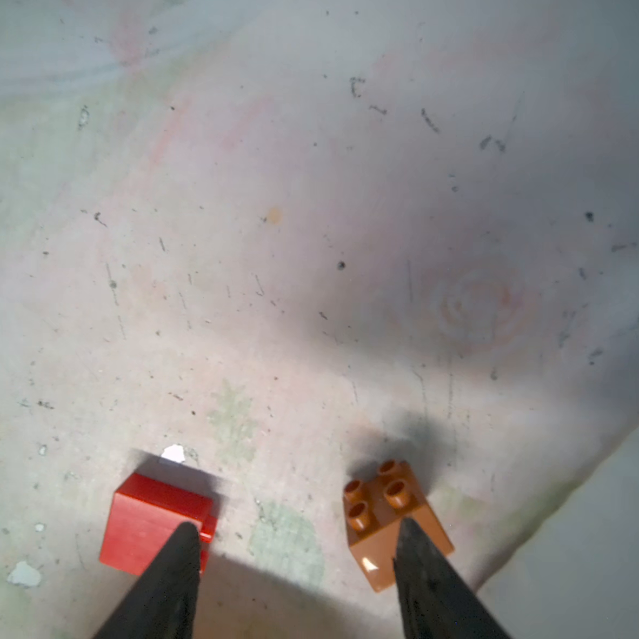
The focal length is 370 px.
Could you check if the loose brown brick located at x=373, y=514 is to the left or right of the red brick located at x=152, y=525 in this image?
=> right
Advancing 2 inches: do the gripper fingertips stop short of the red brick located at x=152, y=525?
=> no
